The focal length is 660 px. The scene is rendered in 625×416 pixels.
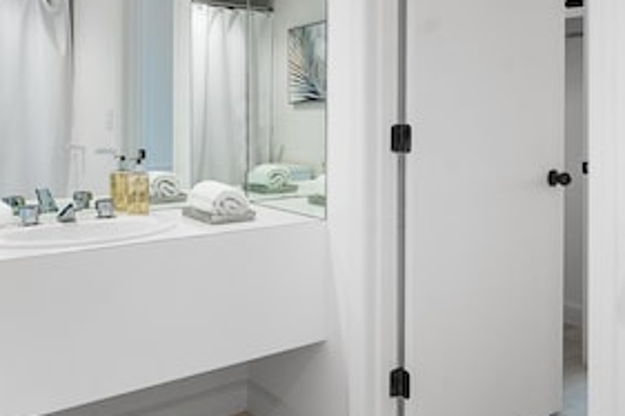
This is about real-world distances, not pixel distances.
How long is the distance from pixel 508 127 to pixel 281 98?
2.86 ft

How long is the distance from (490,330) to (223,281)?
0.96 metres

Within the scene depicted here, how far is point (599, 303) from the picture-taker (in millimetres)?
1390

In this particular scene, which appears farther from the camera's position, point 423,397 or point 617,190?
point 423,397

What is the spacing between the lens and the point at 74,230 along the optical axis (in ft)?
7.49

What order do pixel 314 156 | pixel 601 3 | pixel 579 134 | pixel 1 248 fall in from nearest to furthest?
pixel 601 3, pixel 1 248, pixel 314 156, pixel 579 134

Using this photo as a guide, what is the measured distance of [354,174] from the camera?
85.2 inches

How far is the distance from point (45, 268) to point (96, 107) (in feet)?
2.84

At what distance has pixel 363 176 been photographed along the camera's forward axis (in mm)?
2124

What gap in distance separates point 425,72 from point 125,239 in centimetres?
104

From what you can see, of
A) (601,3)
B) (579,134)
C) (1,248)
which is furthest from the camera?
(579,134)

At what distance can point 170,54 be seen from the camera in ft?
8.88

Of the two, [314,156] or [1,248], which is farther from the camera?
[314,156]

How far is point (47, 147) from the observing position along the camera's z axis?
2503 millimetres

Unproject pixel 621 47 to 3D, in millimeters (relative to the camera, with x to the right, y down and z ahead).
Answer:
(641, -329, 1268)

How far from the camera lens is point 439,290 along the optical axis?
2.24m

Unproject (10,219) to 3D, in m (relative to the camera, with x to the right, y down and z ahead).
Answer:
(-0.91, 0.02, 2.27)

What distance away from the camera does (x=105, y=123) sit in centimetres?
260

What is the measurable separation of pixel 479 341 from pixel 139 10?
1.78m

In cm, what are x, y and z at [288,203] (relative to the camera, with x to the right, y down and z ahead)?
(-8, -3, 258)

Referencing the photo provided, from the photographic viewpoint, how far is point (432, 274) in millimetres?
2214

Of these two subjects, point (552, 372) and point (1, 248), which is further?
point (552, 372)

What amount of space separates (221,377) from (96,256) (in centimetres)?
107
